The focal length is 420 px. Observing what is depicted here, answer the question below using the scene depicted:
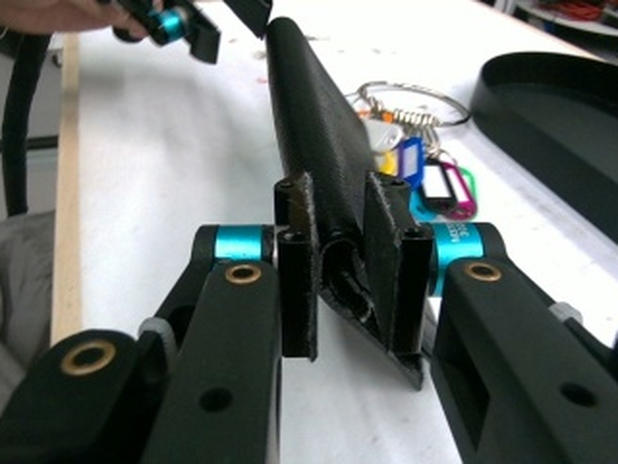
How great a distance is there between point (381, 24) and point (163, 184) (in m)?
0.366

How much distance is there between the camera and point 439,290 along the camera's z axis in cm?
8.8

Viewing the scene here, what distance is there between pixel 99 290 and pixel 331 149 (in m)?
0.123

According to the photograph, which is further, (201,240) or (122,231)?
(122,231)

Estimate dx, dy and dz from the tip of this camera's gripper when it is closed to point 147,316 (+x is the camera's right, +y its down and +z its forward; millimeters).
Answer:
(-78, 30, 70)

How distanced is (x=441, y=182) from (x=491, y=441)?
0.673ft

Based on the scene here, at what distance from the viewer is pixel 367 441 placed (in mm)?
151

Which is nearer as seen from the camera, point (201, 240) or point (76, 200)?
point (201, 240)

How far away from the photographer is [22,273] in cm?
30.3

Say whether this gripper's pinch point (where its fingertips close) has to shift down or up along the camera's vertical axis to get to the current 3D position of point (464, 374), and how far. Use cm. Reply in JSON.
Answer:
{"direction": "down", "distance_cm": 2.0}

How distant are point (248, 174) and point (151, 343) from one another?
0.670 ft

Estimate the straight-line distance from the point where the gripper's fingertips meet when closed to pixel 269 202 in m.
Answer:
0.137

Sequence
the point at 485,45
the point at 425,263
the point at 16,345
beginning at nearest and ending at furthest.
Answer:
the point at 425,263 < the point at 16,345 < the point at 485,45

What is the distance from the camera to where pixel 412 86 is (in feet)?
1.220

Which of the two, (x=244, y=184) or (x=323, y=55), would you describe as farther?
(x=323, y=55)

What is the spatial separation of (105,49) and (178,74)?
3.50 inches

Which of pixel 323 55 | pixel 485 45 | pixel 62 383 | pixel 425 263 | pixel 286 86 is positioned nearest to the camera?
pixel 62 383

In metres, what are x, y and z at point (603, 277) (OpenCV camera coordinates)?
(0.153, 0.024, 0.219)

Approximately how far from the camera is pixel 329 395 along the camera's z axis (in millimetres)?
163

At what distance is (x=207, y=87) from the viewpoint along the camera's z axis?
343mm

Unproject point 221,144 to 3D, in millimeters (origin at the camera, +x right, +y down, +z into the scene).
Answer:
(-60, -60, 285)

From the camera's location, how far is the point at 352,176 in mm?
160

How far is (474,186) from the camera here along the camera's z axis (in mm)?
264

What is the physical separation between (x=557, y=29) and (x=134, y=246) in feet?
9.977

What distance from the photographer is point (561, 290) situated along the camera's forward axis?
0.210 m

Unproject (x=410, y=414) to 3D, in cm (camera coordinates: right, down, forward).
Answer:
(3.8, 6.9, 16.0)

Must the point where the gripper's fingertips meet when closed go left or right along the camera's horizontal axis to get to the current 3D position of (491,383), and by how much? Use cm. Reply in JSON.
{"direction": "right", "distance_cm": 1.9}
